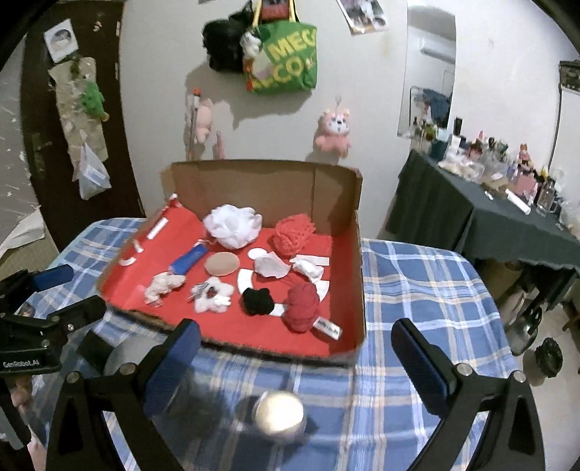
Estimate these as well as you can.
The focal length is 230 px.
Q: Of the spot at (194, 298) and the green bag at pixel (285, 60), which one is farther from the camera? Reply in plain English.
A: Checking the green bag at pixel (285, 60) against the spot at (194, 298), the farther from the camera turns out to be the green bag at pixel (285, 60).
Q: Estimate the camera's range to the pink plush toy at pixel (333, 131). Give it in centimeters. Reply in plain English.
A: The range from the camera to the pink plush toy at pixel (333, 131) is 103.6 centimeters.
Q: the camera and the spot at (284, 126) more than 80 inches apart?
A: No
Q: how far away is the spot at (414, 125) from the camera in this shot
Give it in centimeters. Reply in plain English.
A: The spot at (414, 125) sits 101.1 centimeters from the camera.
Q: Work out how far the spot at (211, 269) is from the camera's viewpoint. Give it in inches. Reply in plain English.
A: From where the picture was taken, the spot at (211, 269) is about 13.6 inches away.
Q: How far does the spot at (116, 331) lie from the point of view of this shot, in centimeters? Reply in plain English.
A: Along the camera's viewing axis, the spot at (116, 331) is 24.6 centimeters out.
